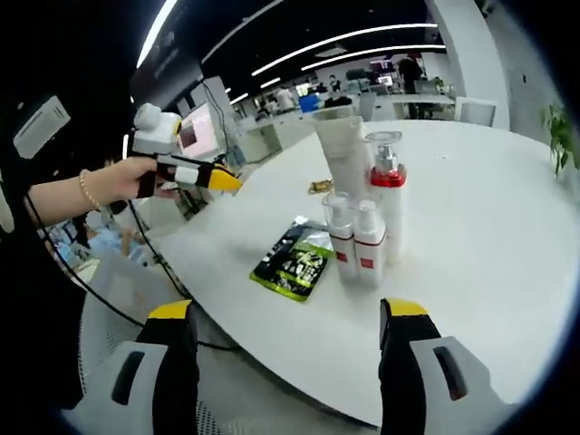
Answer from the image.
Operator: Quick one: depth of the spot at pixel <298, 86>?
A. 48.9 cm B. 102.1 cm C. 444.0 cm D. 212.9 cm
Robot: C.
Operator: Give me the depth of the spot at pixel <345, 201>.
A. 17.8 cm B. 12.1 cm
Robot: A.
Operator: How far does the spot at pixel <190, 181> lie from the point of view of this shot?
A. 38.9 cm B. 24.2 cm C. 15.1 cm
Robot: B.
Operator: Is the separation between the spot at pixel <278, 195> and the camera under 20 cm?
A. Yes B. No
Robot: B.
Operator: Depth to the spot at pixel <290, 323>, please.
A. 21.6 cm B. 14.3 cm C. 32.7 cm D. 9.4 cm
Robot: A.
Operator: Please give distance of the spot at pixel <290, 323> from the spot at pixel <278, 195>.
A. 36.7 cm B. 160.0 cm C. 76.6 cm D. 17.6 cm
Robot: A.
